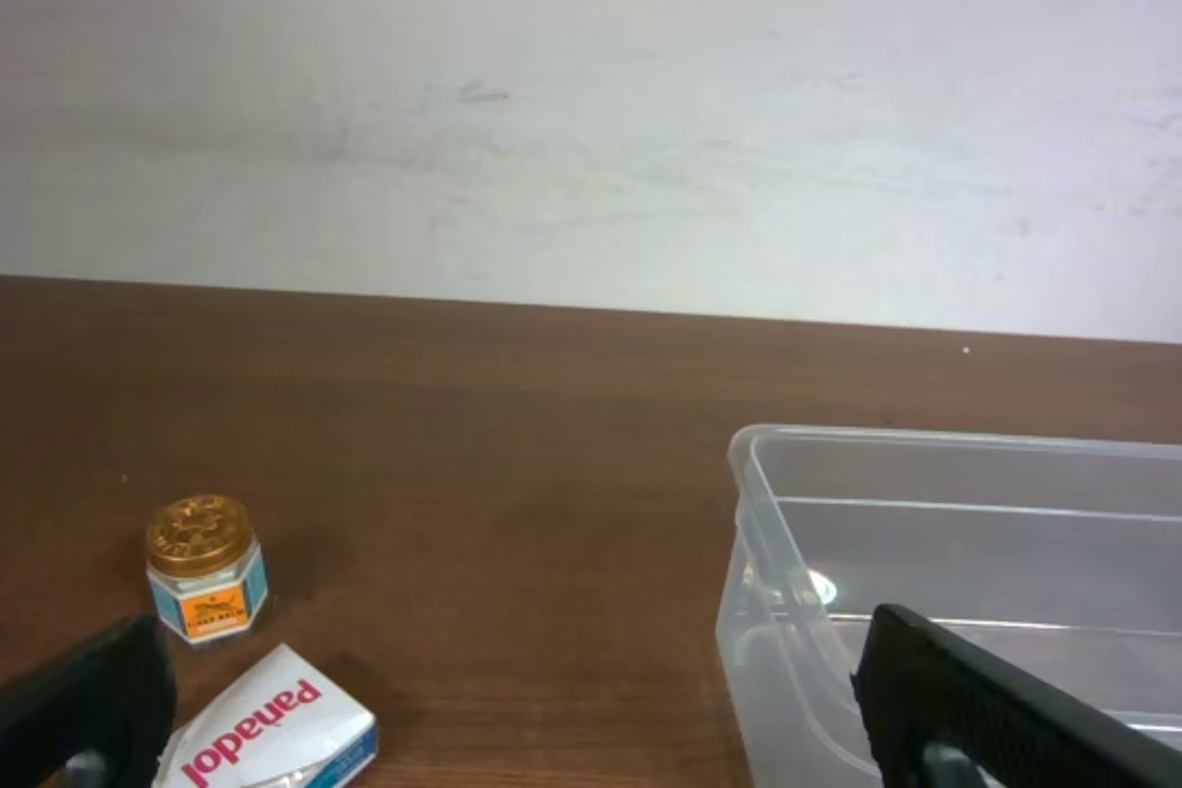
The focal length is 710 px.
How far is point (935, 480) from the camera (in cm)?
28.5
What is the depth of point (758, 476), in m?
0.257
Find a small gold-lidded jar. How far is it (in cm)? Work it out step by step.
Position in the image: (206, 576)
Opposite edges: (188, 500), (222, 636)
Size in the image = √((222 − 188)² + (636 − 500)²) = 140 px
Actual size ≈ 5.7 cm
Distance = focal length × actual size / size in the image = 710 × 5.7 / 140 = 28.9 cm
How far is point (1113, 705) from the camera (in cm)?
29.7
